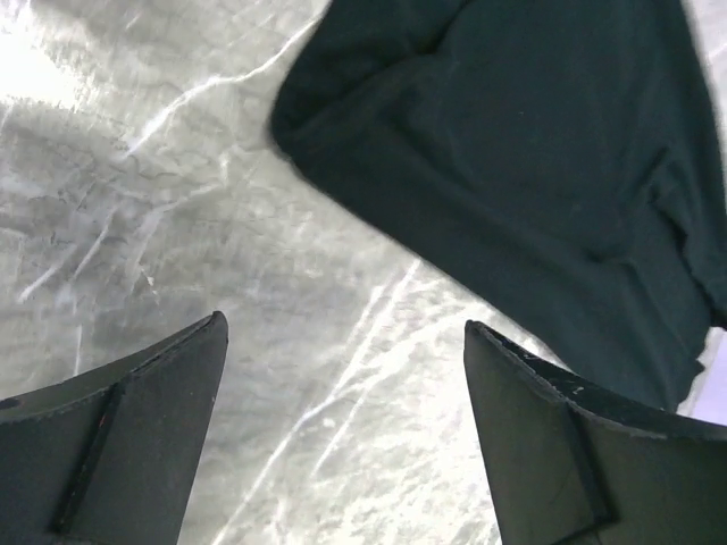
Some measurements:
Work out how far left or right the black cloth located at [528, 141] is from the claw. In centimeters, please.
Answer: 10.5 centimeters to the right, roughly.
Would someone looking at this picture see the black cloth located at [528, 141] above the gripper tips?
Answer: Yes.
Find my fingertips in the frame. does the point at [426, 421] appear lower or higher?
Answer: In the frame, the point at [426, 421] appears lower than the fingertips.
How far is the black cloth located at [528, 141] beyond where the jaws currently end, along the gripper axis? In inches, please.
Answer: It's 6.0 inches.
